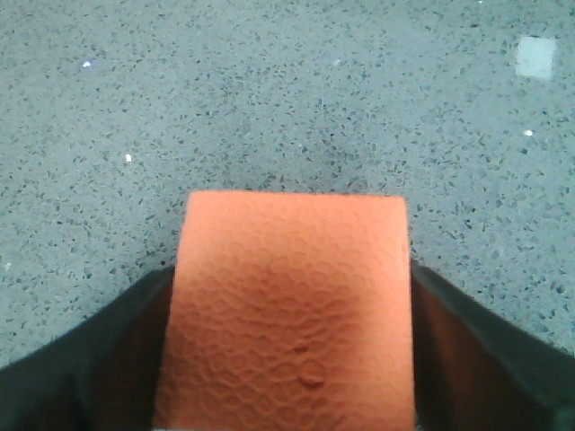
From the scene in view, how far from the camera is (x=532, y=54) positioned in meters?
0.197

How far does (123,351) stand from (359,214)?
63mm

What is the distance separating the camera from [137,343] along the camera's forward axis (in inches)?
3.56

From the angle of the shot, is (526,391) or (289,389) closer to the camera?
(526,391)

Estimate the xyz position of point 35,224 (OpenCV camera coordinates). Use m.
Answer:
(-0.113, 0.013, 0.199)

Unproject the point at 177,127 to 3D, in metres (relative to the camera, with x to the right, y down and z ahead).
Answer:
(-0.052, -0.032, 0.209)

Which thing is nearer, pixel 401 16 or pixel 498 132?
pixel 498 132

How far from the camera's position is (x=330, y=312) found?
10.3 centimetres

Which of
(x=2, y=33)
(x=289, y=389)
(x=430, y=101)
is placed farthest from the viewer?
(x=2, y=33)

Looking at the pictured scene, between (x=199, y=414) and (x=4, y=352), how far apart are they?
0.125 m

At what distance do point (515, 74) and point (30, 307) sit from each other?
229 millimetres

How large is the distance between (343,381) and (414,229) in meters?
0.091

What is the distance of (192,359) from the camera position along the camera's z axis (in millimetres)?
102

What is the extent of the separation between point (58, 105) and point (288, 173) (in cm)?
12.6

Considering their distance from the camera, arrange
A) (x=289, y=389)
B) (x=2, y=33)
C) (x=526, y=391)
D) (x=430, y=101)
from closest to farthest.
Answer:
(x=526, y=391) < (x=289, y=389) < (x=430, y=101) < (x=2, y=33)

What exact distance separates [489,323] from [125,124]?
7.25 inches

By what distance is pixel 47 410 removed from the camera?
2.50 inches

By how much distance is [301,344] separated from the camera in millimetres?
100

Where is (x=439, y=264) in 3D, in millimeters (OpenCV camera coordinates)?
(57, 26, 168)

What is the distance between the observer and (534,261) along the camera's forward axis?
16.4 cm

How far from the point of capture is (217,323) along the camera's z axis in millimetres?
105

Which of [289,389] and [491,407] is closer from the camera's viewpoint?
[491,407]

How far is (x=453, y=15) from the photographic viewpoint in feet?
0.694
